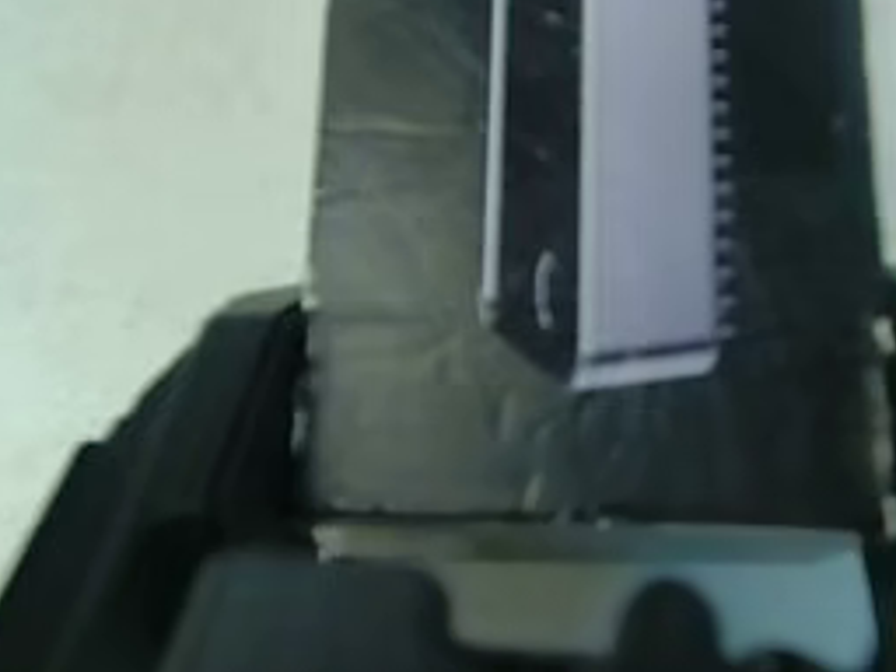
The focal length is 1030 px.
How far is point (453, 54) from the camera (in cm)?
10.9
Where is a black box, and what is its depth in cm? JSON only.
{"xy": [596, 253], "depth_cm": 10.3}
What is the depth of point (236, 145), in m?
0.153
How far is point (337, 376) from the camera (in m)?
0.097
